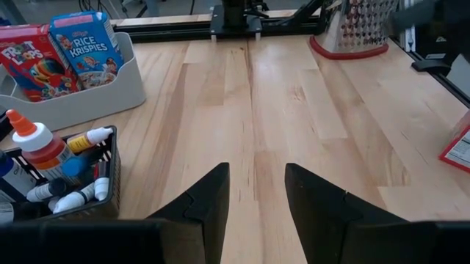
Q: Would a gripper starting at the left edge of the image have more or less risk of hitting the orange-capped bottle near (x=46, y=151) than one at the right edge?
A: more
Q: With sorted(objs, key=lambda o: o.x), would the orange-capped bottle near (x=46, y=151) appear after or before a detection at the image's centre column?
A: before
